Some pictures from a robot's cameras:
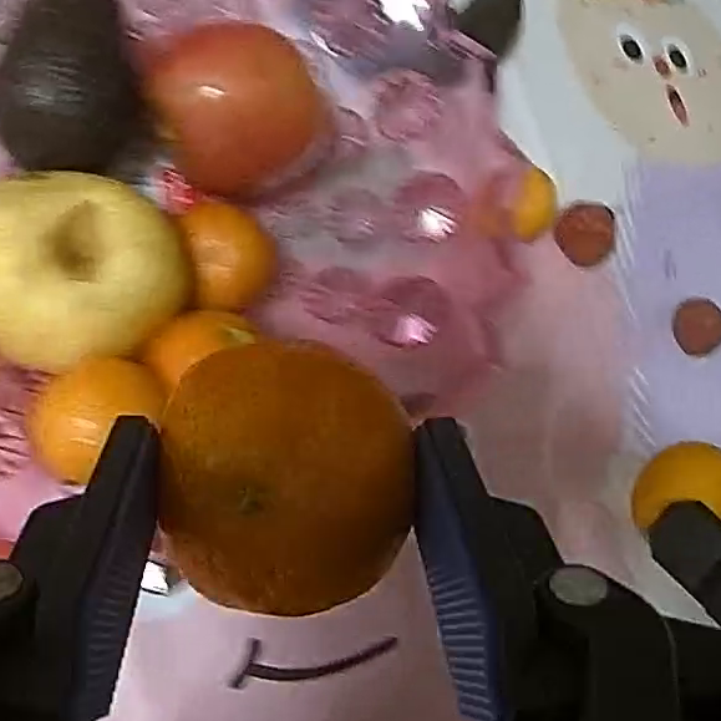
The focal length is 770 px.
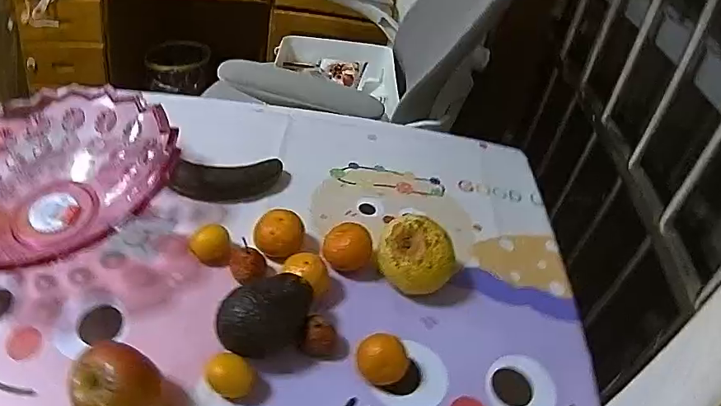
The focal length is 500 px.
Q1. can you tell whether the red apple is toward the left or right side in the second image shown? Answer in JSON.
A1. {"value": "left"}

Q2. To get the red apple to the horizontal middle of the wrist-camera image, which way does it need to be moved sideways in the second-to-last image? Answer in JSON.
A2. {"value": "right"}

